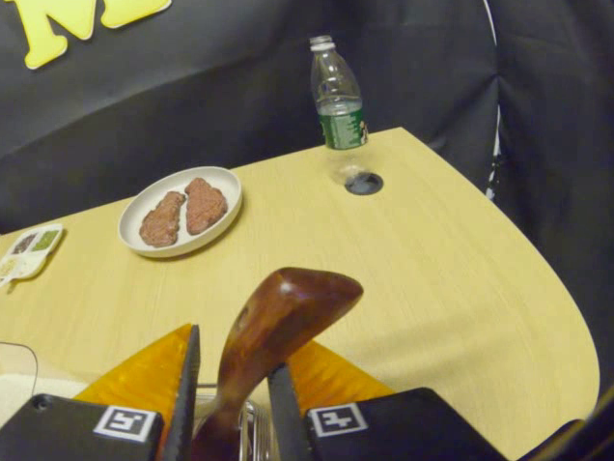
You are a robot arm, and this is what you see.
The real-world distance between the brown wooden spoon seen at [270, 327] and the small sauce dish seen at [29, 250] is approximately 61.1 cm.
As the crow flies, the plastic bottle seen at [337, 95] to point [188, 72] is 34.2 cm.
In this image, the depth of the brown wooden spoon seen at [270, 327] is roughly 9.2 cm.
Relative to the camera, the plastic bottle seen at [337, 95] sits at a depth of 35.8 cm.
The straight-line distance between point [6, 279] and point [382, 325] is 60.3 cm.
